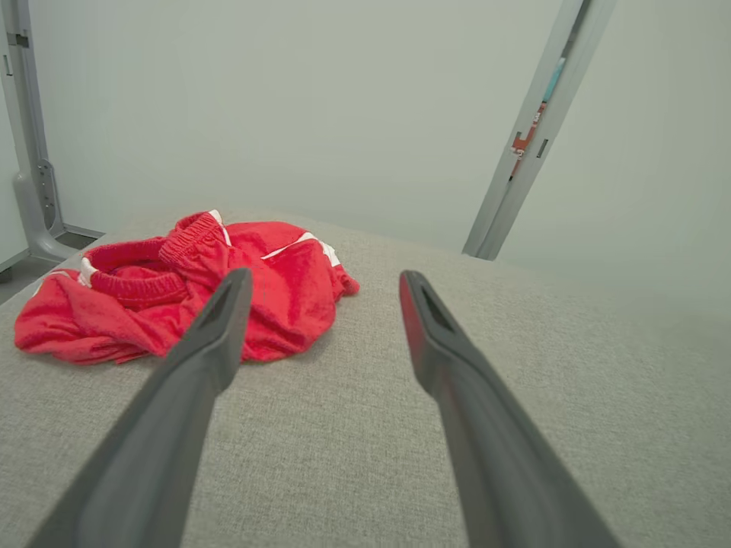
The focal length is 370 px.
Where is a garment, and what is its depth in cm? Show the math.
Position in the image: (168, 297)
Opposite edges: (38, 289), (358, 284)
Size in the image = √((358 - 38)² + (289 - 284)²) = 320 px
Real size ≈ 25.4 cm
Depth = focal length × real size / size in the image = 370 × 25.4 / 320 = 29.4 cm
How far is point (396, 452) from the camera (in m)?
0.222
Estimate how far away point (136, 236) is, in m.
0.405
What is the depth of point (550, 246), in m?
0.761
